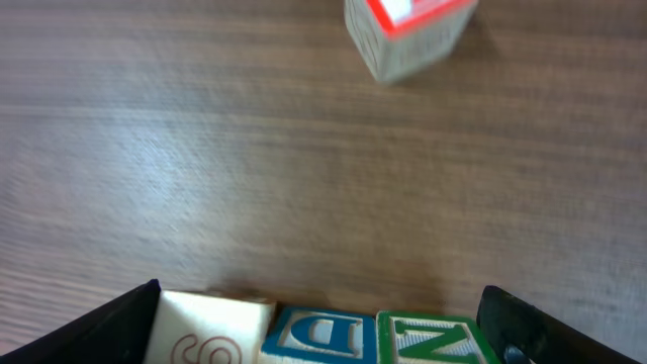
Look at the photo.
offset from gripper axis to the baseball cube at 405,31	2.5 cm right and 7.1 cm up
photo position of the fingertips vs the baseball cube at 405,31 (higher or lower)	lower
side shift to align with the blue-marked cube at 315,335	0.1 cm left
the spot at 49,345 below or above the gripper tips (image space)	below
